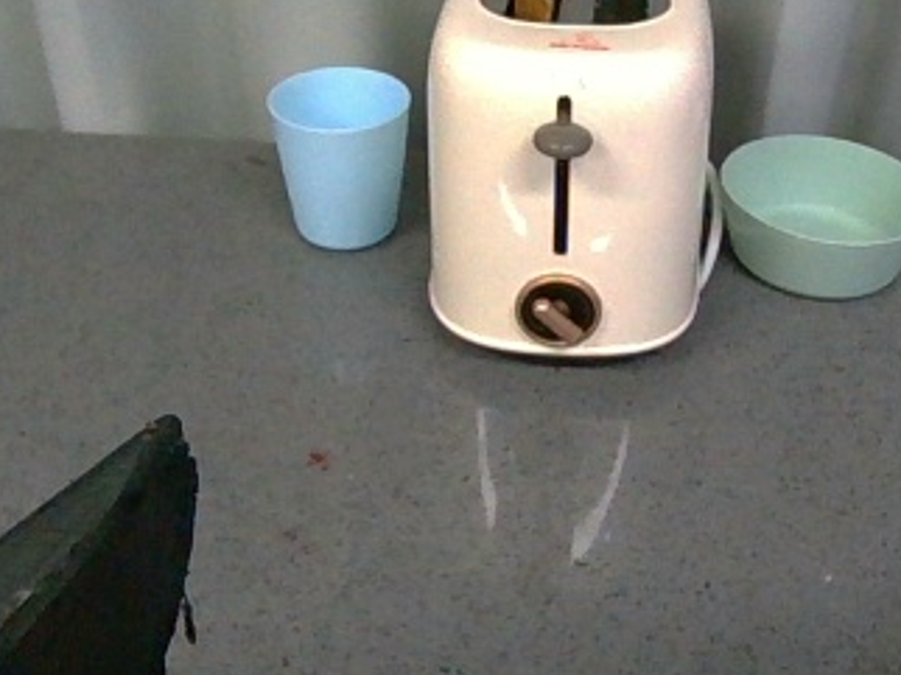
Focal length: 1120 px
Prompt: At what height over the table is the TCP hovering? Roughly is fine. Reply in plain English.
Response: I'd estimate 28 cm.

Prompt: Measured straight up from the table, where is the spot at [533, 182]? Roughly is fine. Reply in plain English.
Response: Its height is 11 cm.

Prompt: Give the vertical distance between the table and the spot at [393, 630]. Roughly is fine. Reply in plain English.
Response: It's 0 cm up.

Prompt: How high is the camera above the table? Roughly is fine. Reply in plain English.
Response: It's 35 cm up.

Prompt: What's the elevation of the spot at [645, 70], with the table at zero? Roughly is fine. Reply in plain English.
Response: It's 16 cm up.

